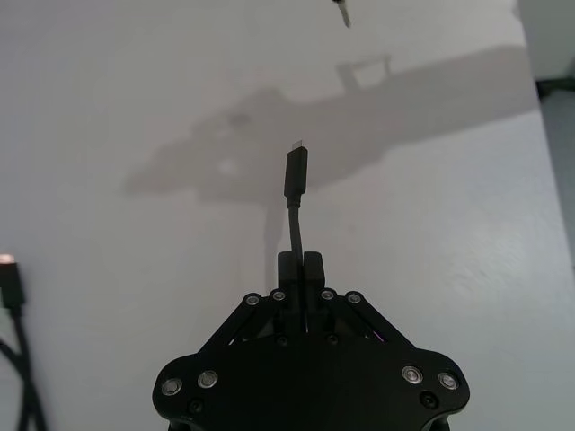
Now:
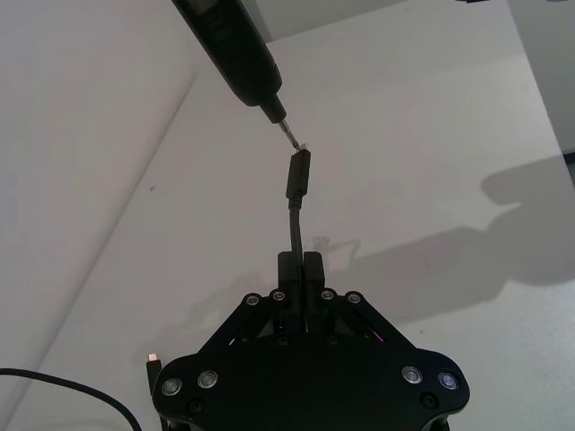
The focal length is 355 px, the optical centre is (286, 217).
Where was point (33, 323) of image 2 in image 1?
out of view
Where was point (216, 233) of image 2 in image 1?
[83, 82]
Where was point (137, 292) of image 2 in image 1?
out of view
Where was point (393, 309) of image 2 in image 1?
[310, 187]
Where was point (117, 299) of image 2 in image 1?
out of view
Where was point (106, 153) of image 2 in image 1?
out of view
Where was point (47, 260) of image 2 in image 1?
out of view
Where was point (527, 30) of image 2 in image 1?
out of view
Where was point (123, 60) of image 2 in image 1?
out of view
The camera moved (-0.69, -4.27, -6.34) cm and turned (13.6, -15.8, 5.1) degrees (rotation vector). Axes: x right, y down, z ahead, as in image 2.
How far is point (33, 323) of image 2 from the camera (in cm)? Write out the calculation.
Match in image 1: out of view, so can't triangulate
Depth ≈ 42.7 cm
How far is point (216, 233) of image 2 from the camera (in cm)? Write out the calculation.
Match in image 1: (83, 82)
Lens distortion: small
Corrected for the turn = (83, 82) rotated by (-13.6, 15.8, -5.1) degrees = (199, 193)
Parallax in y = 193 − 233 = -40 px
Pixels from centre = 193 − 217 = -24 px
Depth = (focal length × move down − pixels from centre × move ahead) ÷ parallax = (355 × (-4.27) − (-24) × (-6.34)) ÷ (-40) = (-1515.85 − 152.16) ÷ (-40) = -1668.01 ÷ (-40) = 41.7 cm
